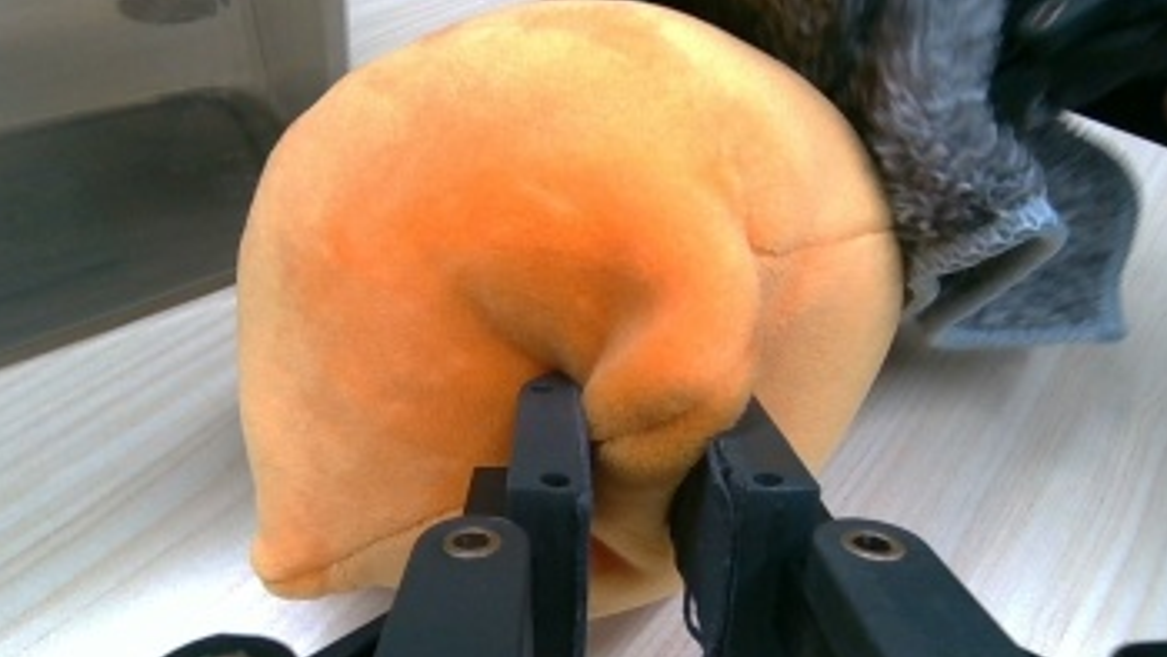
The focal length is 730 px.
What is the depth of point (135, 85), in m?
0.297
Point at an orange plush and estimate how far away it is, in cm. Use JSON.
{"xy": [561, 281], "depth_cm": 9.5}
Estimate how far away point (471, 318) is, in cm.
10.2
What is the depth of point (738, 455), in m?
0.084
